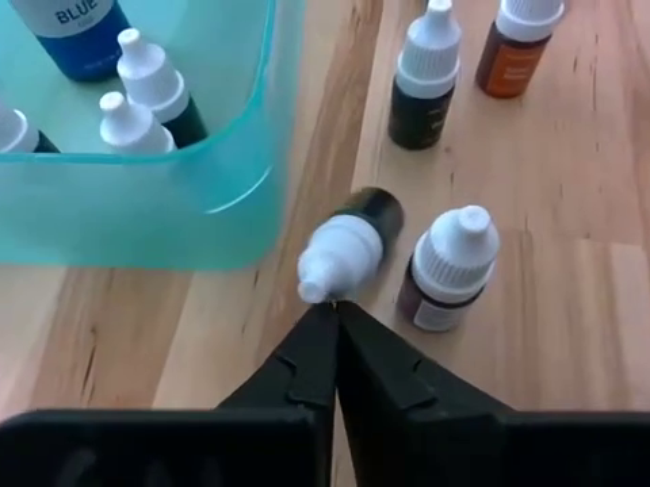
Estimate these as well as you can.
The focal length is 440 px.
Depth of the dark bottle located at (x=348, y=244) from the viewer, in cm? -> 10.4cm
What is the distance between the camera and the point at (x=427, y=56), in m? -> 0.120m
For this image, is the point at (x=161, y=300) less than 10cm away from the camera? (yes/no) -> no
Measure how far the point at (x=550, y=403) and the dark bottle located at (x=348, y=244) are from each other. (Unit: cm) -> 6.7cm
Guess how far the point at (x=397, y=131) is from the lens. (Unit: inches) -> 5.8in
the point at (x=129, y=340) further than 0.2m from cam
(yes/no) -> no
